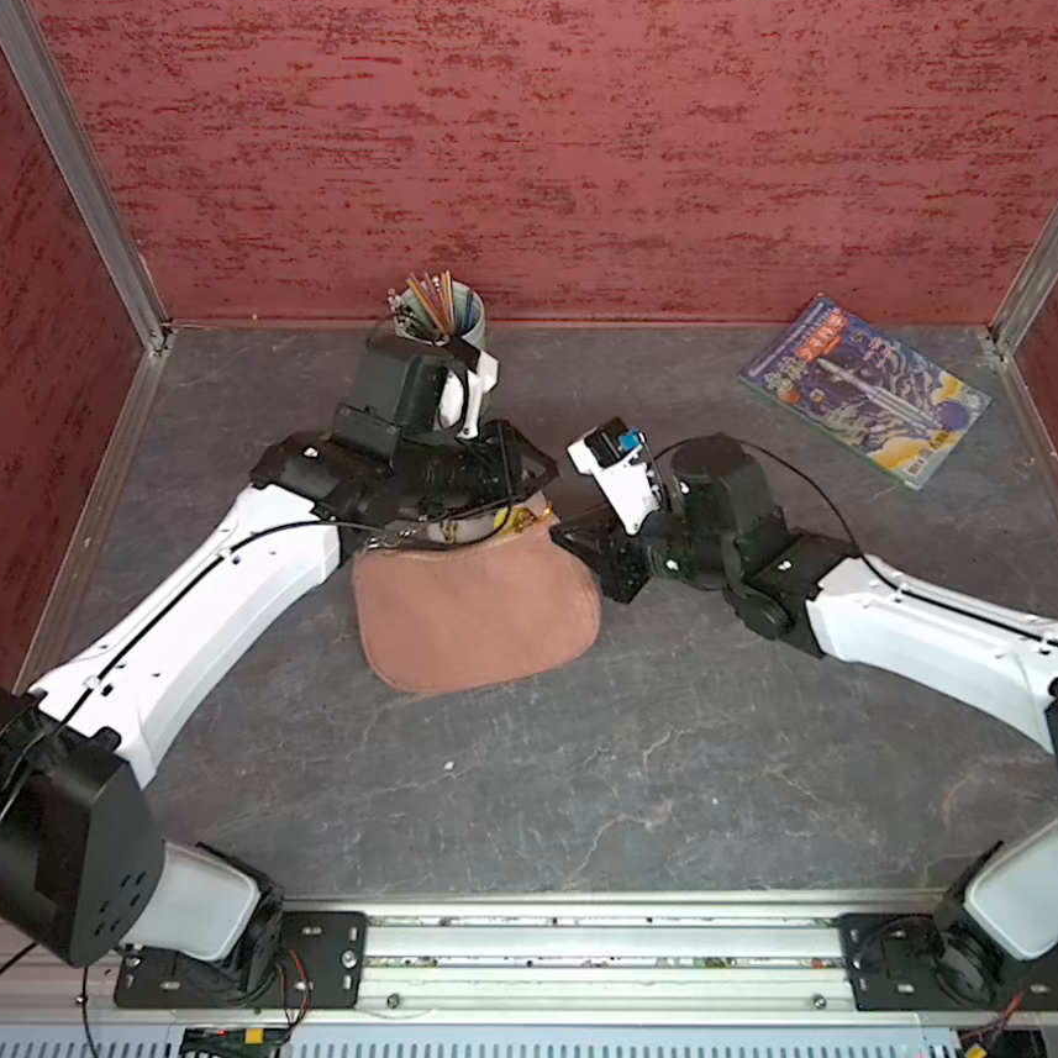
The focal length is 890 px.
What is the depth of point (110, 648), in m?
0.462
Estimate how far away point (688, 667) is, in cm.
92.8
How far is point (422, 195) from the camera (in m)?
1.101
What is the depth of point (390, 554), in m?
0.920
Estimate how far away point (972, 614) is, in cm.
54.4
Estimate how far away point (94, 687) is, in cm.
44.4
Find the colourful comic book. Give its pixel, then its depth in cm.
(825, 364), 118.6 cm
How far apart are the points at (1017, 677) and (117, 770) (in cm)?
46.5
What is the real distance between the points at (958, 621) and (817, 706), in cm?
39.8
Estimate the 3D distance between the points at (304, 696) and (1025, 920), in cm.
64.4
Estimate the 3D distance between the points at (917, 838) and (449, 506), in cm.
54.3
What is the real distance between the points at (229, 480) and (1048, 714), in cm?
88.5
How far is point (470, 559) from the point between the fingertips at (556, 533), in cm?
9.3
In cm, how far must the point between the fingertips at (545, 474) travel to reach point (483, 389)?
10.2
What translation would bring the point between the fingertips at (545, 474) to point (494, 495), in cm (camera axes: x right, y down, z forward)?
-4.0, 0.9, -9.8
